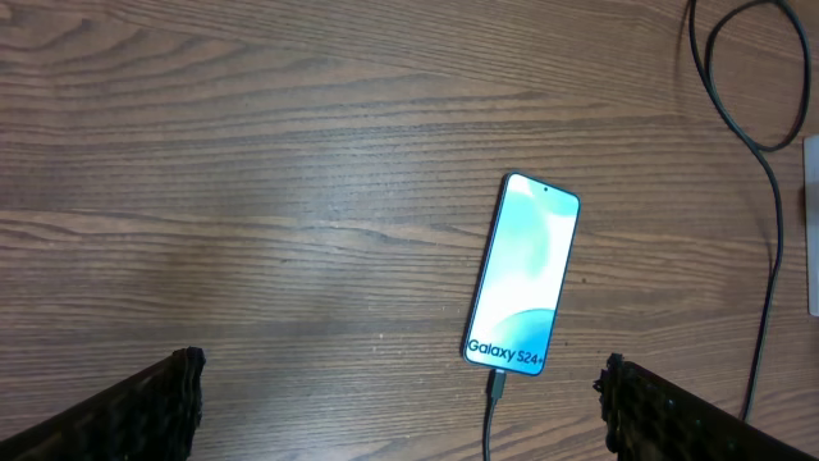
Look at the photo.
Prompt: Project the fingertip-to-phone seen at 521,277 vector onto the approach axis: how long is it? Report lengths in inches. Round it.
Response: 9

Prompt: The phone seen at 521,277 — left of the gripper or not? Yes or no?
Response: no

